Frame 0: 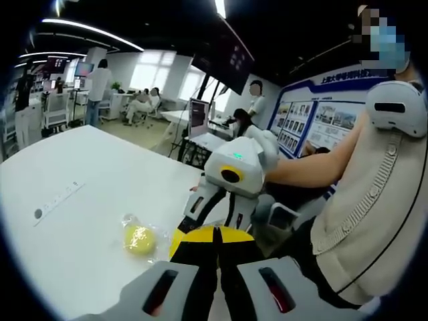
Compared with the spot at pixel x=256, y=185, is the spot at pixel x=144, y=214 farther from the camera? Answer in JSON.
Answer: {"result": true}
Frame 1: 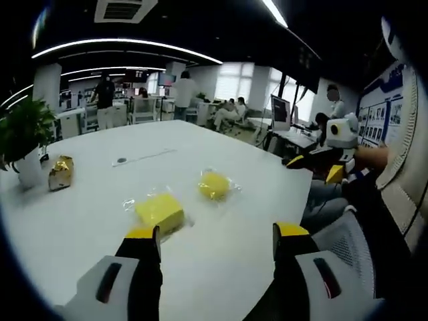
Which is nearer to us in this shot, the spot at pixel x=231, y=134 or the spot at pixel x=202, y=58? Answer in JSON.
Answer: {"result": "spot at pixel x=231, y=134"}
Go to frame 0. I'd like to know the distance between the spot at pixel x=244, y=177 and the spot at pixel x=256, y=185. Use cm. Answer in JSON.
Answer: {"result_cm": 2.0}
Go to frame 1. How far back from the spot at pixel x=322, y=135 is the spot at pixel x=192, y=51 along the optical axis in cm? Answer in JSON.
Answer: {"result_cm": 231.2}
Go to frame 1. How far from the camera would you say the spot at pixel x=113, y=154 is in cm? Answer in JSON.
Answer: {"result_cm": 50.3}
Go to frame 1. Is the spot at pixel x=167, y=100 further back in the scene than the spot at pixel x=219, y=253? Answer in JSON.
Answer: {"result": true}
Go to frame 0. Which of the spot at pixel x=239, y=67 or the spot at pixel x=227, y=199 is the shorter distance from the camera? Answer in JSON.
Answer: {"result": "spot at pixel x=227, y=199"}
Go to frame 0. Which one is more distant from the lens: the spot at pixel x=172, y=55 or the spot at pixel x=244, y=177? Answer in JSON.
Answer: {"result": "spot at pixel x=172, y=55"}
